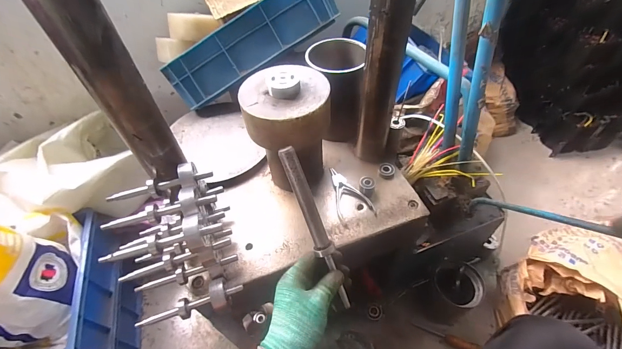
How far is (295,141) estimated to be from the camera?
473mm

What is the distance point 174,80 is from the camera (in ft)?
2.346

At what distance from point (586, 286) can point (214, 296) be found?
0.828 m

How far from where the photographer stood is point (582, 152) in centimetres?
123.0

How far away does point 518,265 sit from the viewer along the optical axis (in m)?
0.807

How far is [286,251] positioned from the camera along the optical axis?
1.799 ft

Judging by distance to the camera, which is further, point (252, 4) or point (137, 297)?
point (137, 297)

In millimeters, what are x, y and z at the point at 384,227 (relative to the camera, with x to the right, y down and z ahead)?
(138, 99, 568)

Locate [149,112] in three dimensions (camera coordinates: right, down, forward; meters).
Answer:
(-0.225, -0.086, 0.422)

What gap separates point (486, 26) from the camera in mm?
484

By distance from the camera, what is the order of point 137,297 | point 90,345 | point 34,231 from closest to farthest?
point 90,345
point 34,231
point 137,297

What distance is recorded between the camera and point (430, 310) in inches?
34.34

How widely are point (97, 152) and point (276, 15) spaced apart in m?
0.693

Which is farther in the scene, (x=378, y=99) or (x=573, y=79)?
(x=573, y=79)

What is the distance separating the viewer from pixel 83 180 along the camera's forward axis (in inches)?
32.40

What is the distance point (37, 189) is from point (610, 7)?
182.4 centimetres

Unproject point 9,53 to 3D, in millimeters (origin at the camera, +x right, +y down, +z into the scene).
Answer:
(-782, -315, 786)

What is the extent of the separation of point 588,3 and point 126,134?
4.952ft

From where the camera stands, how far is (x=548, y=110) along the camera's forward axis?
119.9 centimetres

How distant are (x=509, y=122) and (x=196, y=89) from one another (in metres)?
1.229

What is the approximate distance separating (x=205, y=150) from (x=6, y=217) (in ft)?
1.820

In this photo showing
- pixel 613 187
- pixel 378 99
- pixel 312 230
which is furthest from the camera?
pixel 613 187

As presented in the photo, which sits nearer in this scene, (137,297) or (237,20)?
(237,20)
